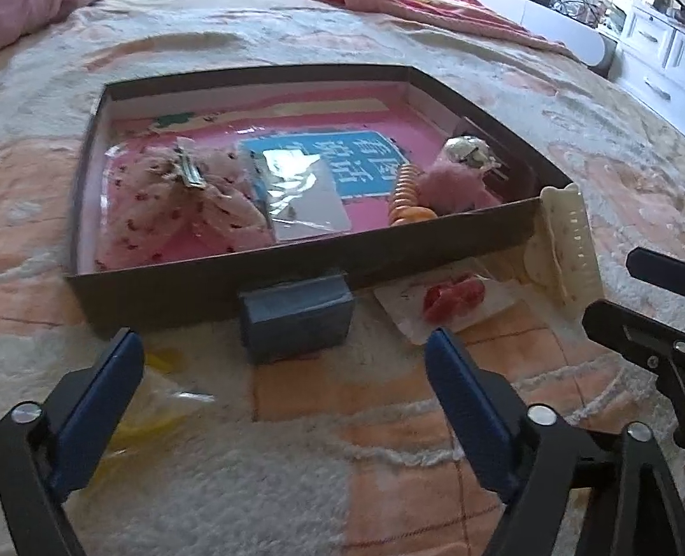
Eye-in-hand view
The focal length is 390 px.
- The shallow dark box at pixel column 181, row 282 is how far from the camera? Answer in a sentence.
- The z-distance from the camera to the shallow dark box at pixel column 181, row 282 is 139 mm.
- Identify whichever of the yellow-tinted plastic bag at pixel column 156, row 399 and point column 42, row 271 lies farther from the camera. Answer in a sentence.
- From the camera's viewpoint, the farther of the yellow-tinted plastic bag at pixel column 156, row 399 and point column 42, row 271 is point column 42, row 271.
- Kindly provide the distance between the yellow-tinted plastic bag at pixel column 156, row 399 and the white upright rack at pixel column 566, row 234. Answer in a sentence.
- The distance from the yellow-tinted plastic bag at pixel column 156, row 399 to the white upright rack at pixel column 566, row 234 is 213 mm.
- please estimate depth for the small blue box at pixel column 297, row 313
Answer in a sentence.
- The camera is separated from the small blue box at pixel column 297, row 313 by 141 mm.
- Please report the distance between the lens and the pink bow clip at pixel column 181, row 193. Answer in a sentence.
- In camera coordinates, the pink bow clip at pixel column 181, row 193 has a depth of 181 mm.
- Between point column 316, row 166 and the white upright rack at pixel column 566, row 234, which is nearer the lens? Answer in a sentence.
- Between the white upright rack at pixel column 566, row 234 and point column 316, row 166, the one closer to the camera is the white upright rack at pixel column 566, row 234.
